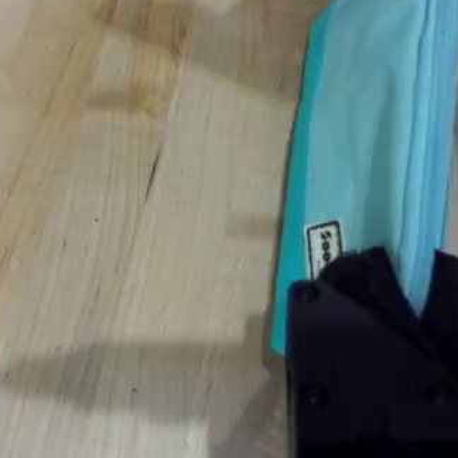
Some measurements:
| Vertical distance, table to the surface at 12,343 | 0cm |
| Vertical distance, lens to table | 26cm |
